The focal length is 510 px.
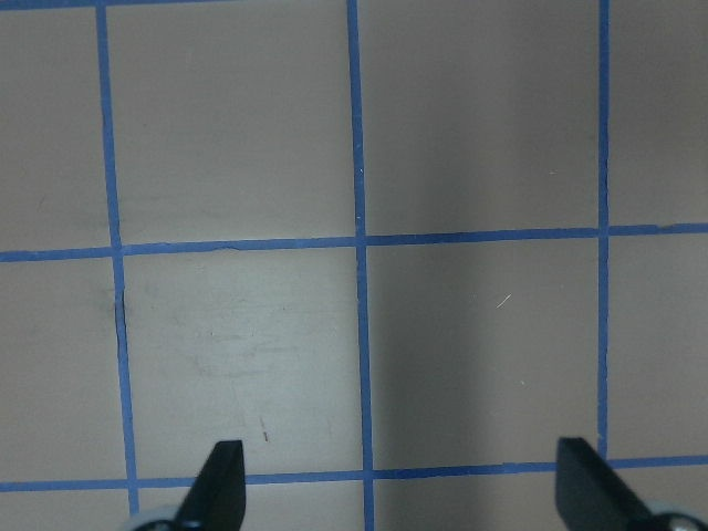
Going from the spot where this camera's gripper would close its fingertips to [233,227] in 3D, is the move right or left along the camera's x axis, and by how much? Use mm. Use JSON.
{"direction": "left", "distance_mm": 135}

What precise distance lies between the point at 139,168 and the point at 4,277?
174 mm

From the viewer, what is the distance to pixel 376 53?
496 mm

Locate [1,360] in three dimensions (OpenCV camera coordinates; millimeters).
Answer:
(-360, 96, 513)

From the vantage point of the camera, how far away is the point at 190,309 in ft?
1.681

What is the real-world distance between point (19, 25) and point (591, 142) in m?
0.568

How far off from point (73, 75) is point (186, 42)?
115mm

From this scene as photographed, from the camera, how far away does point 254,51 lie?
0.495 metres

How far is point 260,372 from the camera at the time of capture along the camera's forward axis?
517 millimetres

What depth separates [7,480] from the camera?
52.2 cm

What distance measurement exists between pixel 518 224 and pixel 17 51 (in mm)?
518

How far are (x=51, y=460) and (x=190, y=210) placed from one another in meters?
0.295

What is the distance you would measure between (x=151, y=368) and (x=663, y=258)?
1.730 ft

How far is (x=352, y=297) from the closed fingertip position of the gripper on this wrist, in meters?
0.354

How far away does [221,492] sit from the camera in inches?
4.84

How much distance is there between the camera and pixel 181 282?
510 mm

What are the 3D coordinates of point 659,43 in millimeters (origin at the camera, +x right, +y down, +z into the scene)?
(295, -216, 498)

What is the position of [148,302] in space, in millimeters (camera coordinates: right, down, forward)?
(-210, 38, 511)

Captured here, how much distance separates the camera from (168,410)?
51.9 centimetres

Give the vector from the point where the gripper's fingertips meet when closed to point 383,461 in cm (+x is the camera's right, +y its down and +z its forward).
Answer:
(1.3, 14.4, 36.4)

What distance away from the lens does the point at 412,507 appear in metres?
0.528

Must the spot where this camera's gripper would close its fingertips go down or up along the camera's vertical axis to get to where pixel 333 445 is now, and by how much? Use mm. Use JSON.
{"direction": "down", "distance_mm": 126}
